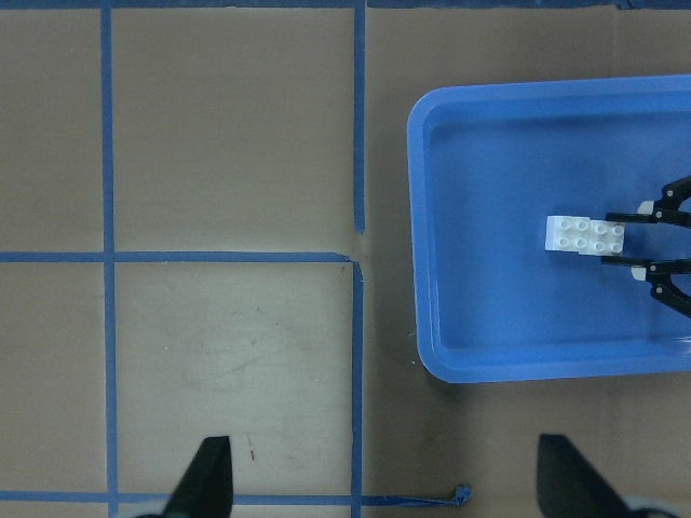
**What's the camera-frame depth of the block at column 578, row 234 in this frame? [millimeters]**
It's about 457 millimeters away.

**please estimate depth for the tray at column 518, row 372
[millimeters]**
Estimated at 455 millimeters.

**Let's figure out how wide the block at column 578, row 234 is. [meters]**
Close to 0.033 meters.

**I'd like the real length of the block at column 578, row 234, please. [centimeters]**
around 7.0 centimeters

